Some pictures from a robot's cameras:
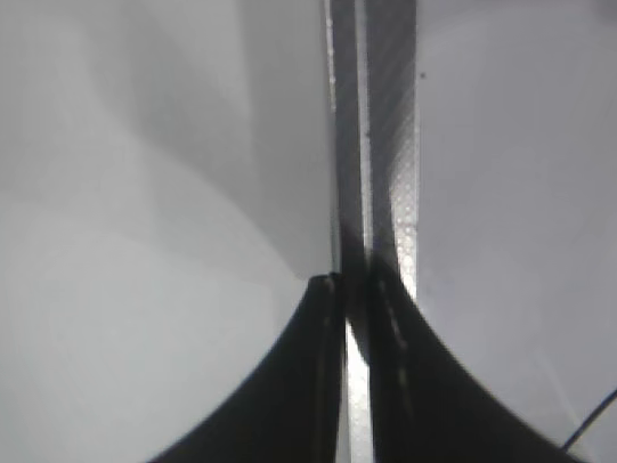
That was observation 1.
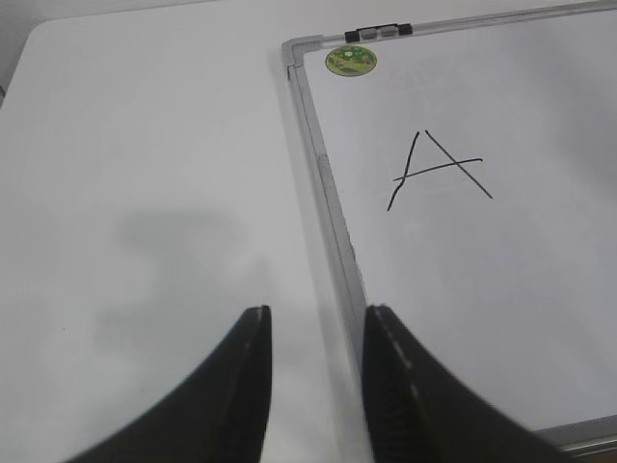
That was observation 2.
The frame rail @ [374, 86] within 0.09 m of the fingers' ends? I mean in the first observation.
Yes.
